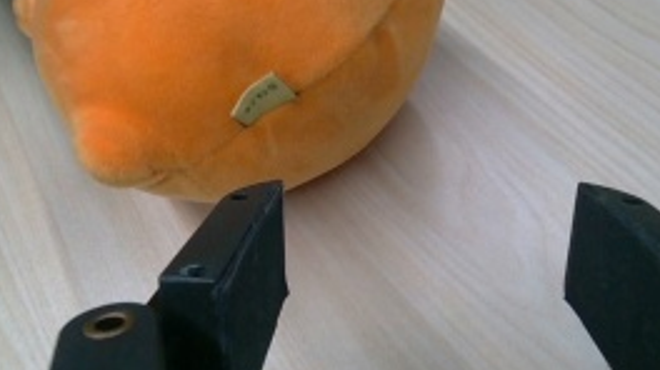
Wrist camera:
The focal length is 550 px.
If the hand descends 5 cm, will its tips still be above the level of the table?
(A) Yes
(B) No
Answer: A
